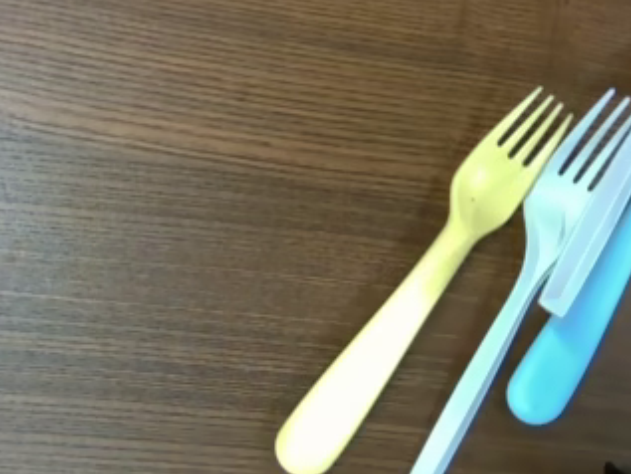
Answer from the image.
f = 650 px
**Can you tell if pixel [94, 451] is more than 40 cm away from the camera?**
No

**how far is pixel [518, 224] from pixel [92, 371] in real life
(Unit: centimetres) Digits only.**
16.2

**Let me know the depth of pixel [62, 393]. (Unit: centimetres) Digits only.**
21.7

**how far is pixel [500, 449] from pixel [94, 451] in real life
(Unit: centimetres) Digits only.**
14.4

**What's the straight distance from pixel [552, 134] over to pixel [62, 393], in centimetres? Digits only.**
19.9

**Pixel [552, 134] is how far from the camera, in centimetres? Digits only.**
24.5

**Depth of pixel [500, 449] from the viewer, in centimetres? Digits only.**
23.2

